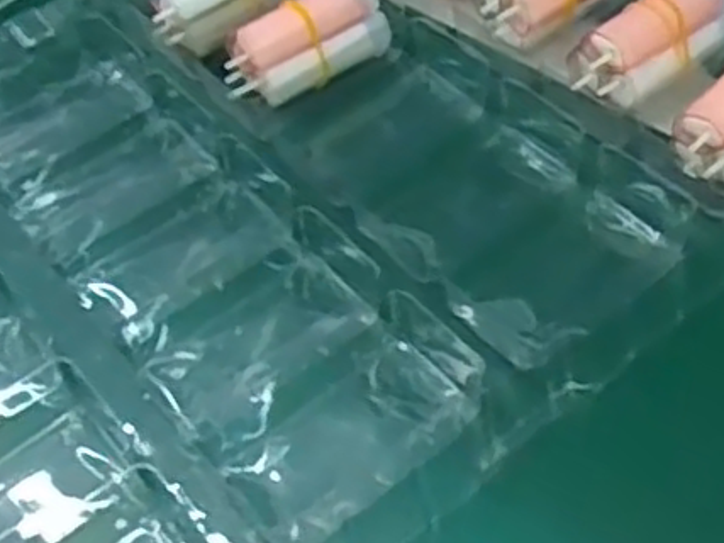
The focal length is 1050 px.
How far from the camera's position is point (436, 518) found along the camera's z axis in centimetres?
31.5

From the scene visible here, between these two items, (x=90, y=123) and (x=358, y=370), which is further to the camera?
(x=90, y=123)

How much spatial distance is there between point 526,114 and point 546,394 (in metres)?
0.125

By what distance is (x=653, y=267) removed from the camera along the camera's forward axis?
0.361 m

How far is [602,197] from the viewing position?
38.6 centimetres

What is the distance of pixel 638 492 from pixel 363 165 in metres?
0.162

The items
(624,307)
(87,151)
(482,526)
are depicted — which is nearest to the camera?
(482,526)

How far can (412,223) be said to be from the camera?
38.8cm

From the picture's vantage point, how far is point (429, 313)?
0.359 m

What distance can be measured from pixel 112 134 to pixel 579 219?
0.188m

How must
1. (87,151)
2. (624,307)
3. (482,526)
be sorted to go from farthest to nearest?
(87,151)
(624,307)
(482,526)

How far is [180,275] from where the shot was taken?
0.377 metres

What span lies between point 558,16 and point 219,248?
0.168 meters

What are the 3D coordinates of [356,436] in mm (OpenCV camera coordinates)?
(-2, 52, 334)

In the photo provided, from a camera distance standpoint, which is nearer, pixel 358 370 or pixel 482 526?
pixel 482 526

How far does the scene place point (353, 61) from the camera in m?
0.432

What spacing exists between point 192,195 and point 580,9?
175 mm

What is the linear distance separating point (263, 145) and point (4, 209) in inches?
3.92

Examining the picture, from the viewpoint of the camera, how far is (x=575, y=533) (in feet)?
1.043

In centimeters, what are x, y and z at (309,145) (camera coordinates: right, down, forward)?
(-2.1, -5.0, 41.4)

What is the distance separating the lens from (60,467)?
336 mm

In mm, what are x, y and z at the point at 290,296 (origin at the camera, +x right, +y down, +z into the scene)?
(-25, 9, 369)
